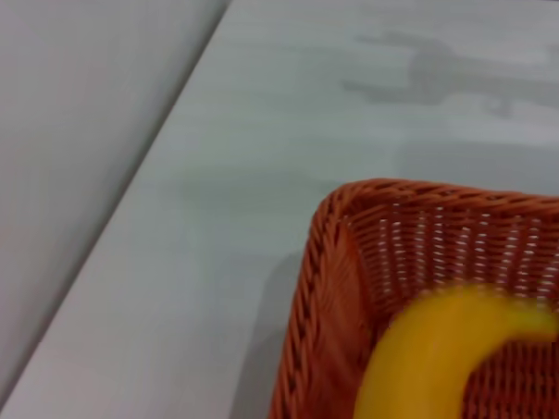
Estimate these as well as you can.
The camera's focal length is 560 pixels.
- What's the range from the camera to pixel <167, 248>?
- 15.8 inches
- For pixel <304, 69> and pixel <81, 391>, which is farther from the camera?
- Pixel <304, 69>
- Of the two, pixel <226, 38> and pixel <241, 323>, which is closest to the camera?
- Pixel <241, 323>
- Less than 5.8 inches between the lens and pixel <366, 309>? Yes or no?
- No
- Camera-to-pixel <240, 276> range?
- 15.1 inches
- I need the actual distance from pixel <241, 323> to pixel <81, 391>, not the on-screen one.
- 4.0 inches
